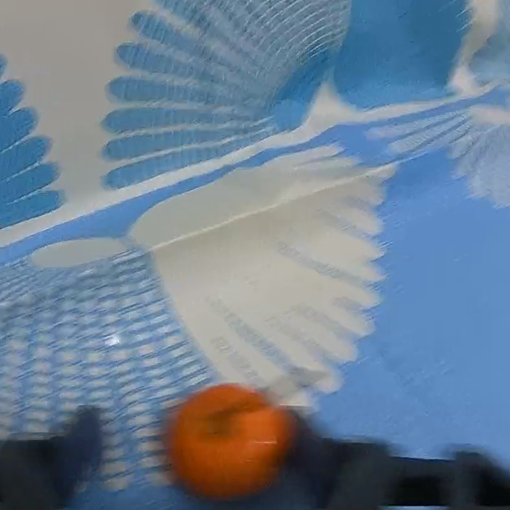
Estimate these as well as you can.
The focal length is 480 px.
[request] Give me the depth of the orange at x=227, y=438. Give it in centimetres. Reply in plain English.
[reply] In camera coordinates, the orange at x=227, y=438 has a depth of 13.5cm.
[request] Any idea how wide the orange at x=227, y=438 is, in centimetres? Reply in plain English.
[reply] The real-world width of the orange at x=227, y=438 is close to 3.6cm.
